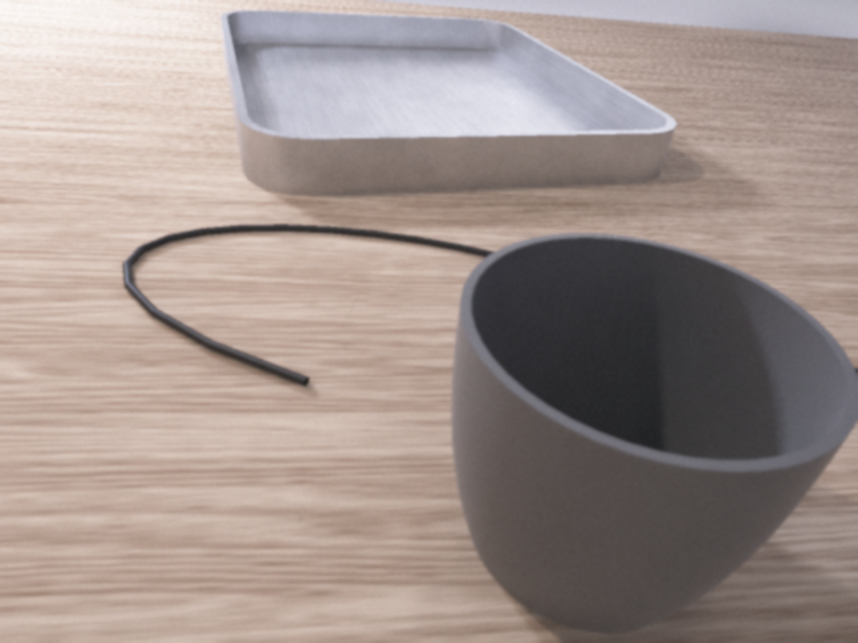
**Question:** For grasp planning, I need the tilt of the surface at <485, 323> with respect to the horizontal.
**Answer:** 87 deg

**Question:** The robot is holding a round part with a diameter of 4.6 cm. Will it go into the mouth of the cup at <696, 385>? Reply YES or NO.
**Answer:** YES

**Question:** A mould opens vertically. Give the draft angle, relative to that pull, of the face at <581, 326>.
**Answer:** 6 deg

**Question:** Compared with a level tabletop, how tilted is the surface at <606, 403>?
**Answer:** 77 deg

